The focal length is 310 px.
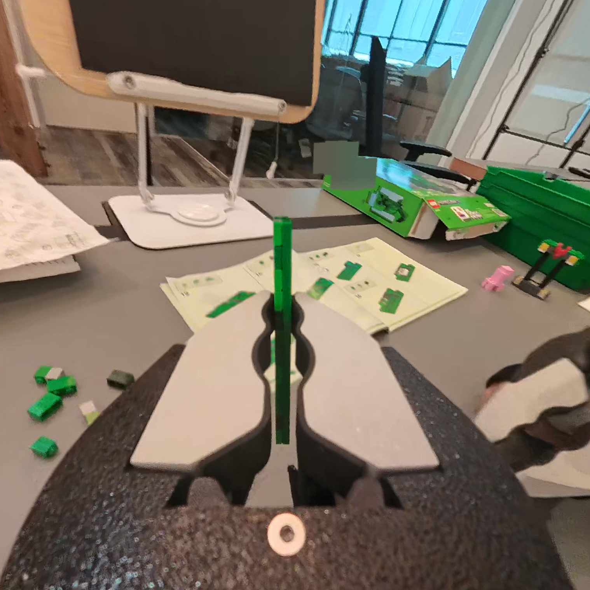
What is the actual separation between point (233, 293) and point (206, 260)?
0.08m

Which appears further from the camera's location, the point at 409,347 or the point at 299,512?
the point at 409,347

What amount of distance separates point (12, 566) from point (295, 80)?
0.55 metres

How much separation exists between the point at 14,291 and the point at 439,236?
68.8 cm

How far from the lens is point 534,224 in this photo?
62.5 centimetres

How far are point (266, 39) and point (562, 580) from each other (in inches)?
20.27

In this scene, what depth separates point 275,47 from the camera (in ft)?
1.38

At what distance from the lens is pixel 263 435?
6.8cm

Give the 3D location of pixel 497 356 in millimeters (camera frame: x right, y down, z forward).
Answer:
(232, 74, 365)

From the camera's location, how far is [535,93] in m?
3.62

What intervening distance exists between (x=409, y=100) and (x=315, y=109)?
4.036 ft

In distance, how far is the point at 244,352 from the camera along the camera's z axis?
0.09m

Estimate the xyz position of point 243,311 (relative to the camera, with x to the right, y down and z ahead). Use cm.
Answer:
(-1.8, 0.7, 11.0)

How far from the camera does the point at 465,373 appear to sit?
0.33 m

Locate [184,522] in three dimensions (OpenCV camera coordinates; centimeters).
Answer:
(-1.8, 3.7, 4.7)

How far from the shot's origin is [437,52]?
4148 millimetres

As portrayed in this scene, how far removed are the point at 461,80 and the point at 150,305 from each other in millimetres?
4742

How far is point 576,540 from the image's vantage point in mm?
211

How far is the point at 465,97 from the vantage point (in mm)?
3863
